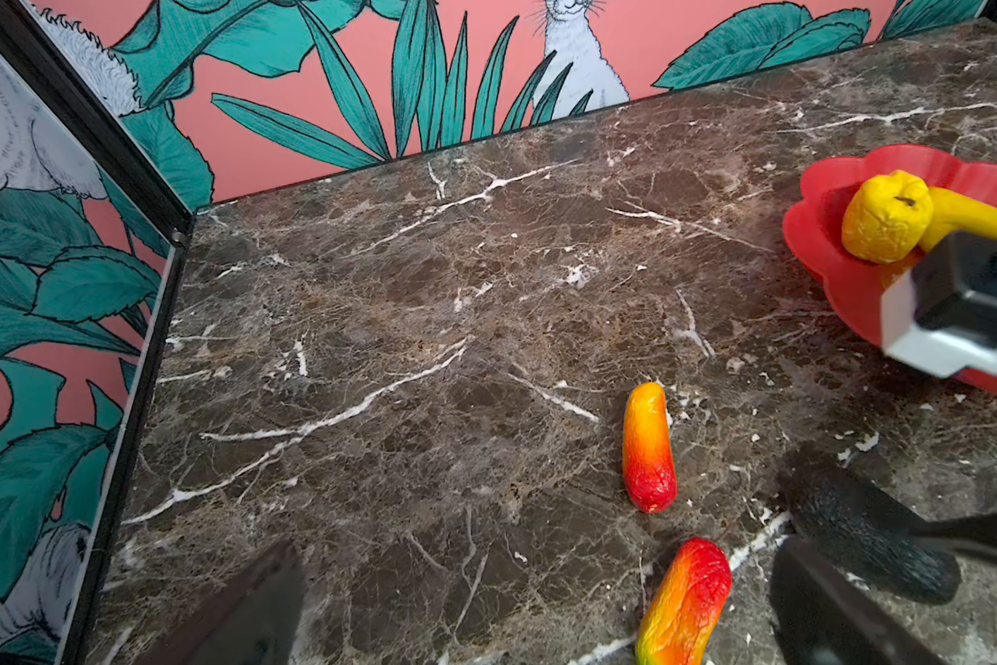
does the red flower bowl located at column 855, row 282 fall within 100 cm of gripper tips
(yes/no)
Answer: yes
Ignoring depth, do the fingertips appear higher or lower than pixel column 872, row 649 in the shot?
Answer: higher
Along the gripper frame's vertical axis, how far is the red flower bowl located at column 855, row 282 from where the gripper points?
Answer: 9.7 cm down
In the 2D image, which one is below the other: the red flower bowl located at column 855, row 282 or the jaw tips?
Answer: the jaw tips
